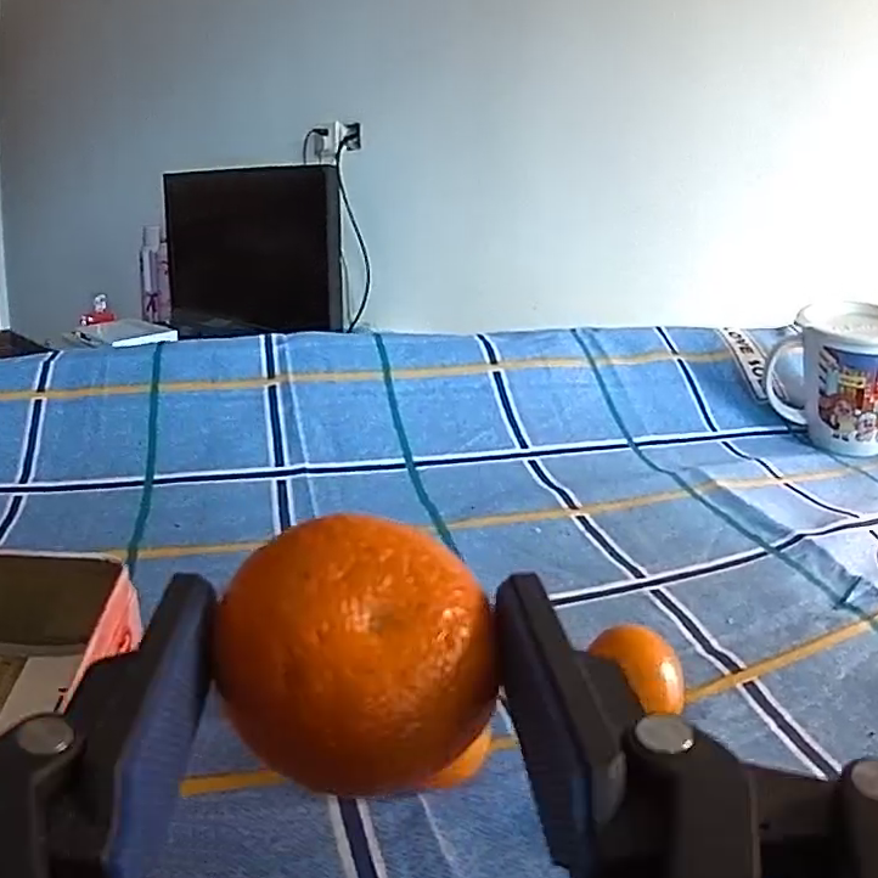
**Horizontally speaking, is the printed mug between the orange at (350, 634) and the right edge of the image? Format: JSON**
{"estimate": "yes"}

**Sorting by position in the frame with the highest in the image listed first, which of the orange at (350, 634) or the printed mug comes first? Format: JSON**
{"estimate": "the printed mug"}

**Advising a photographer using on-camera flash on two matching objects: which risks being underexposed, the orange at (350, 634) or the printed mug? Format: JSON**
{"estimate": "the printed mug"}

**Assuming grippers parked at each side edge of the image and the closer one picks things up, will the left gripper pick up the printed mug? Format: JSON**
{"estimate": "no"}

